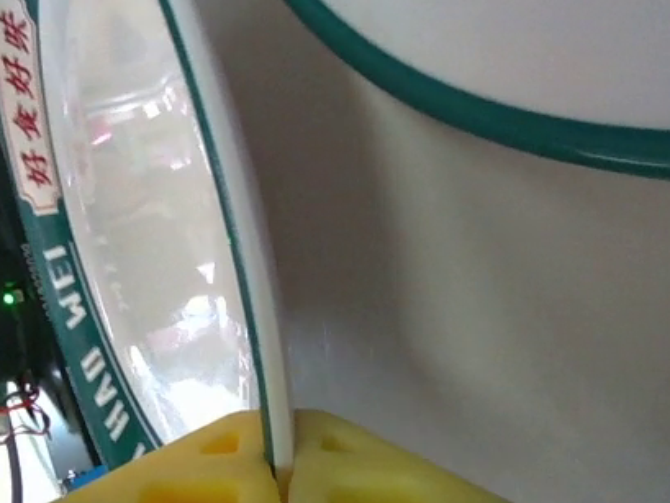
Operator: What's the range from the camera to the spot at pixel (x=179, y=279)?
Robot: 16.7 centimeters
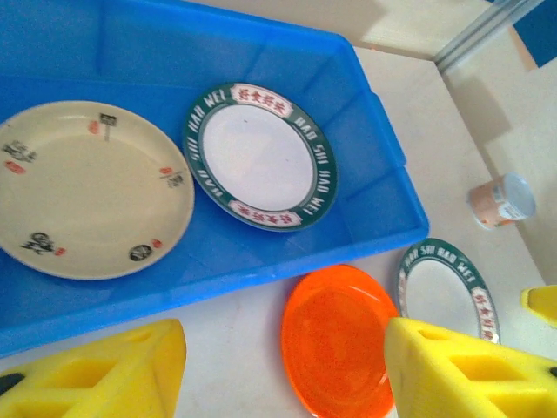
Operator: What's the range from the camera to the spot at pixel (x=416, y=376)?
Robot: 7.4 centimeters
